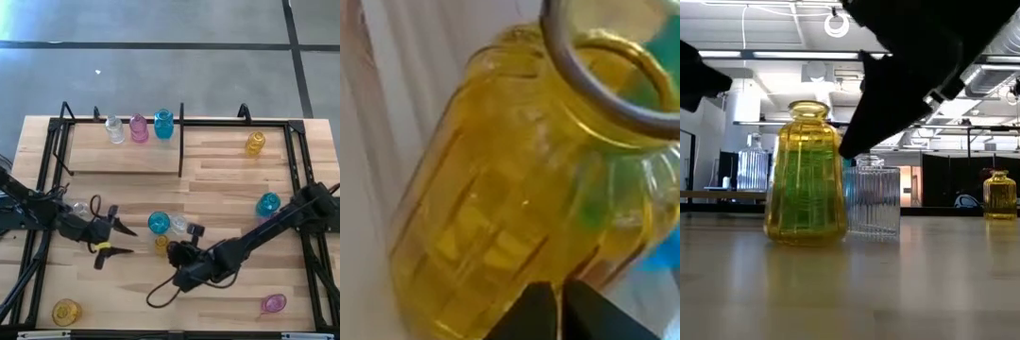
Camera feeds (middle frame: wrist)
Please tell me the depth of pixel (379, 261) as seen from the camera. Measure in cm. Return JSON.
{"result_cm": 17.4}
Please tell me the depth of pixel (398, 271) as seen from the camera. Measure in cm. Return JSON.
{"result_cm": 16.5}
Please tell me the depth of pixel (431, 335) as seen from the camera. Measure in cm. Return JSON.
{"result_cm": 16.6}
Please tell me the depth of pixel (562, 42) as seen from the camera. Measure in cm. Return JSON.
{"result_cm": 9.3}
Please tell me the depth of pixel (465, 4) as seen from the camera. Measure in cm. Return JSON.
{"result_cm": 23.3}
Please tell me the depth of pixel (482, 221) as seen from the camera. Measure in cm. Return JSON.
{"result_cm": 11.8}
